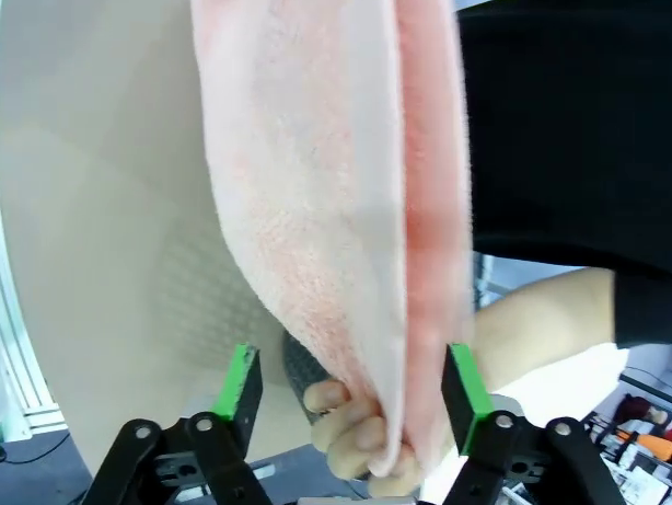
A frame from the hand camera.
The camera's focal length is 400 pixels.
Q: What distance is there between the point at x=495, y=142 and the point at x=80, y=387 (cm)? Round it. Use a full sentence.
A: The actual distance between the point at x=495, y=142 and the point at x=80, y=387 is close to 67 cm.
Q: How far is the point at x=80, y=387 from where the picture was taken (cm)? Round it. Use a full sentence.
A: Relative to the camera, the point at x=80, y=387 sits at a depth of 47 cm.
Q: Of the point at x=103, y=30 and the point at x=0, y=328, which has the smaller depth? Use a full sentence.
A: Of the two, the point at x=103, y=30 and the point at x=0, y=328, the one nearest the camera is the point at x=103, y=30.
Q: Which of the point at x=649, y=124 and the point at x=23, y=65 is at the greater distance from the camera? Use a full sentence.
A: Between the point at x=649, y=124 and the point at x=23, y=65, the more distant from the lens is the point at x=23, y=65.
Q: Say the depth of the point at x=31, y=228. I need it in cm. Round it. Use a full sentence.
A: From where the picture was taken, the point at x=31, y=228 is about 41 cm away.
